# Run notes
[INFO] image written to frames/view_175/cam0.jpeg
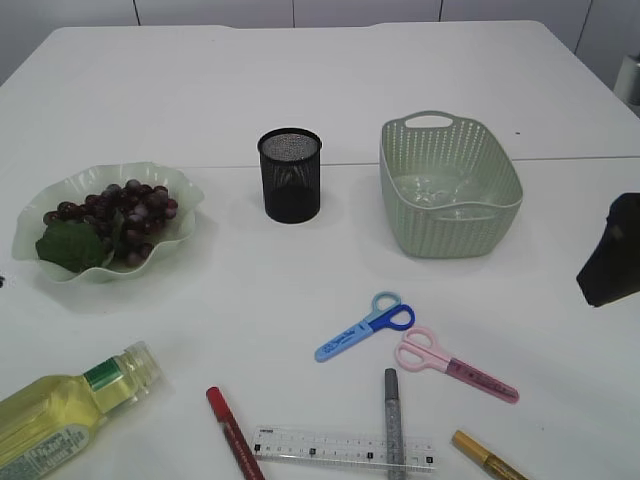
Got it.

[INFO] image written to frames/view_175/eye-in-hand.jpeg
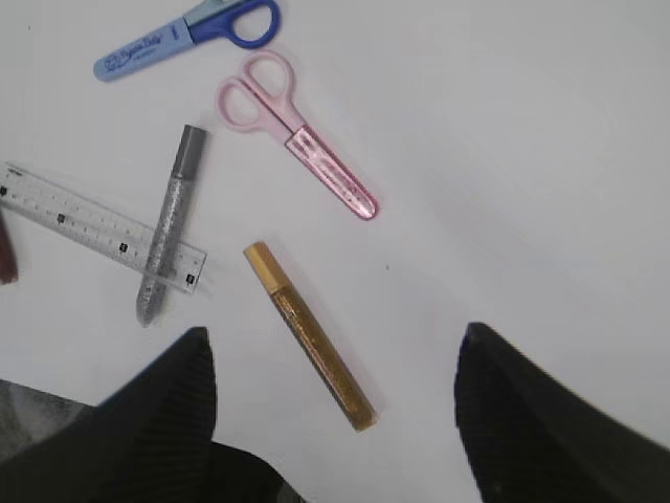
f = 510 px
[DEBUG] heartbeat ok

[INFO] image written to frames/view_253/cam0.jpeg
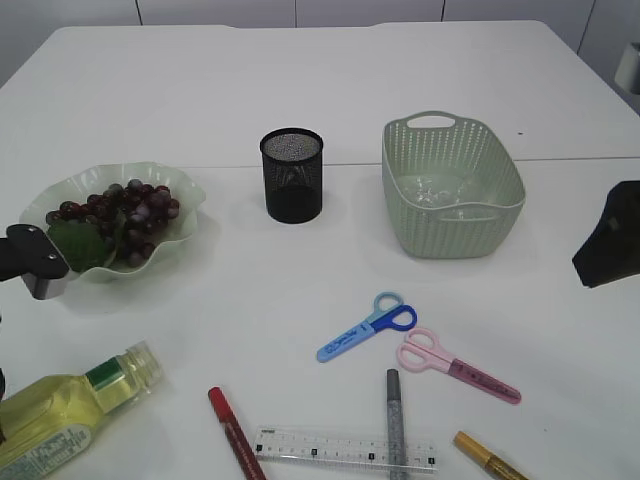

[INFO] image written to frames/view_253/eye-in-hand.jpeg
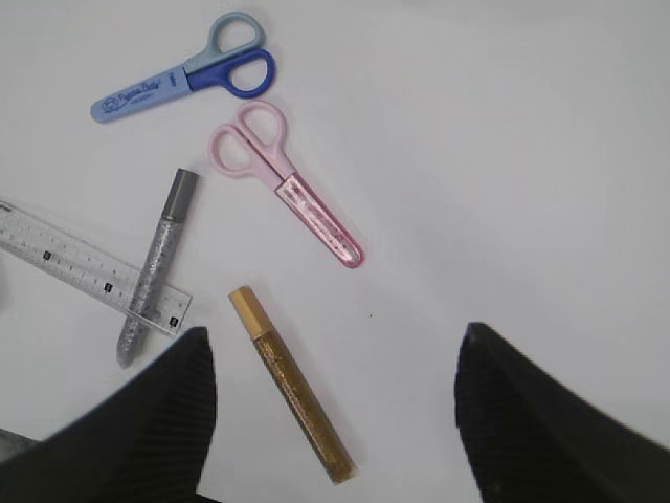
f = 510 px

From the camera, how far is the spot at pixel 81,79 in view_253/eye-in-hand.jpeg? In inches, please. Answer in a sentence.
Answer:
It's roughly 13.4 inches from the lens.
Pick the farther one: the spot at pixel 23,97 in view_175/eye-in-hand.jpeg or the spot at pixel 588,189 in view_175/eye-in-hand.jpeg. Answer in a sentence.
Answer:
The spot at pixel 23,97 in view_175/eye-in-hand.jpeg sits farther back.
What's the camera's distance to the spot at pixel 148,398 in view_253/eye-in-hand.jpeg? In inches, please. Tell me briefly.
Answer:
Close to 3.3 inches.
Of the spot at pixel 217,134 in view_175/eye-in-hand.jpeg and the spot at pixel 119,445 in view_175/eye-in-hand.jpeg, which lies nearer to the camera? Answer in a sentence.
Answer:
That's the spot at pixel 119,445 in view_175/eye-in-hand.jpeg.
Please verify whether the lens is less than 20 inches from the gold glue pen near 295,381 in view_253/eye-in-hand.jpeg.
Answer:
Yes
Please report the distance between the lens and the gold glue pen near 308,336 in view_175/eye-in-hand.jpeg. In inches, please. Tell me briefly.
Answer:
12.0 inches from the camera.
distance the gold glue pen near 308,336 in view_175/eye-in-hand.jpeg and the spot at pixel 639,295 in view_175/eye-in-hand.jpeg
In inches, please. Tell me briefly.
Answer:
Estimated: 7.4 inches.
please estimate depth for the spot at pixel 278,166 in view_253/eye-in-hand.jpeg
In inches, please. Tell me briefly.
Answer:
12.5 inches, roughly.
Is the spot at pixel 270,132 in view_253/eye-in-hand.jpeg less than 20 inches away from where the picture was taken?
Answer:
Yes
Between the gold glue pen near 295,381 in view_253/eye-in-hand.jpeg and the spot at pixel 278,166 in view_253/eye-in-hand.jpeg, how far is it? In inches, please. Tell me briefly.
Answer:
Estimated: 5.1 inches.
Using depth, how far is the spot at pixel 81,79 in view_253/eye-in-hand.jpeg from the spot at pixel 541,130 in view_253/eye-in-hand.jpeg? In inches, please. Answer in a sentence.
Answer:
I get 11.5 inches.
